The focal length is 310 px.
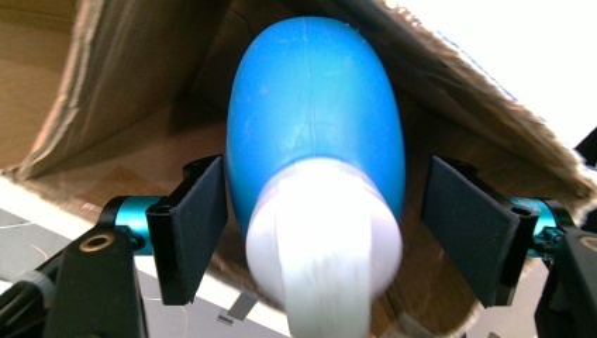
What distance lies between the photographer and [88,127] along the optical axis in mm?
99

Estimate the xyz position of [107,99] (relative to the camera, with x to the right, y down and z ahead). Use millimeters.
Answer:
(-64, -24, 103)

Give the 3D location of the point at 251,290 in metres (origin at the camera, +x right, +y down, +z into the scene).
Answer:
(-0.016, 0.041, 0.102)

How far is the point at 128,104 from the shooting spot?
0.410 ft

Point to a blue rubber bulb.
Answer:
(314, 114)

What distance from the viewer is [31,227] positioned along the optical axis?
301mm

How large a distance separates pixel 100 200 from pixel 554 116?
12.53 inches

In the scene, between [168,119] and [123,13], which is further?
[168,119]

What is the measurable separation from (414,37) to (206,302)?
339mm

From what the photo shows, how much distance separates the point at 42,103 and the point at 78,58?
0.07 meters

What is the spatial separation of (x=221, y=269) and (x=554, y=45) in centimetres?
28.6

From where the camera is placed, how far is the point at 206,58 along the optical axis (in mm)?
229

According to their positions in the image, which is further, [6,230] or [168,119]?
[6,230]

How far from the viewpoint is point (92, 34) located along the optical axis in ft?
0.24

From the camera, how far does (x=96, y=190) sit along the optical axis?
0.324 ft

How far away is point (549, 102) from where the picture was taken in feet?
0.81

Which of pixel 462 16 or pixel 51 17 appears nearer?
pixel 51 17

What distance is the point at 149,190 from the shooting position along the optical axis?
115 mm
